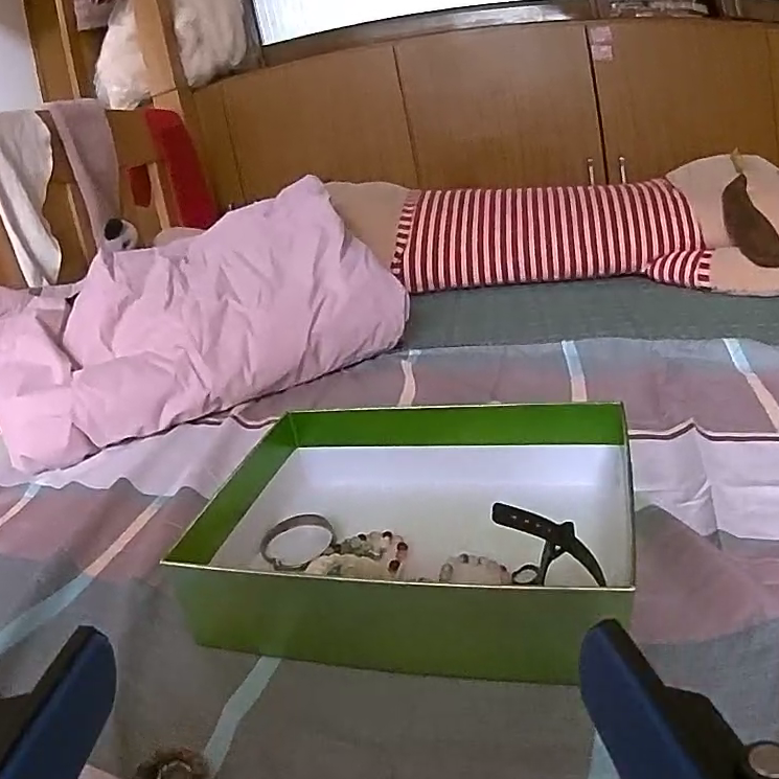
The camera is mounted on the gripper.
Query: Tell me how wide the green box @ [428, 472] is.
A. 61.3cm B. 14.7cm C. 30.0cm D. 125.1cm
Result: C. 30.0cm
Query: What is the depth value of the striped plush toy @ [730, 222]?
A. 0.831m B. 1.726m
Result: A. 0.831m
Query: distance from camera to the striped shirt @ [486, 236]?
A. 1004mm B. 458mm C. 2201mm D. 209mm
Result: A. 1004mm
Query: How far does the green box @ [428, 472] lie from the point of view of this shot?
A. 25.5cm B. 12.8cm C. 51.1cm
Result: C. 51.1cm
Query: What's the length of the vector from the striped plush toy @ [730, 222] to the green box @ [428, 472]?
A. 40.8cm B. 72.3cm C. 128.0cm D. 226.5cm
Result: B. 72.3cm
